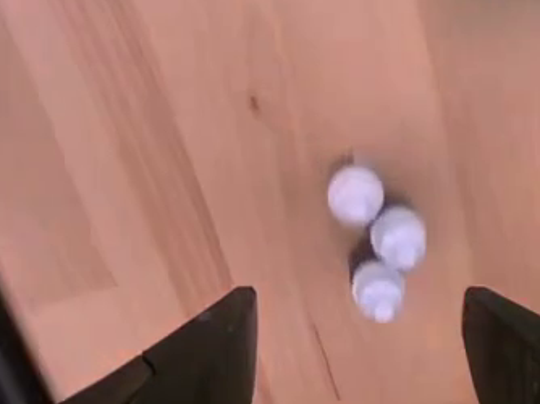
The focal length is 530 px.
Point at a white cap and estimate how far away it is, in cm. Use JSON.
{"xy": [379, 285], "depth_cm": 17.0}
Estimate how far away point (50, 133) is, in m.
0.19
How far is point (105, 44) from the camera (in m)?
0.18
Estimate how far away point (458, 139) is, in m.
0.19
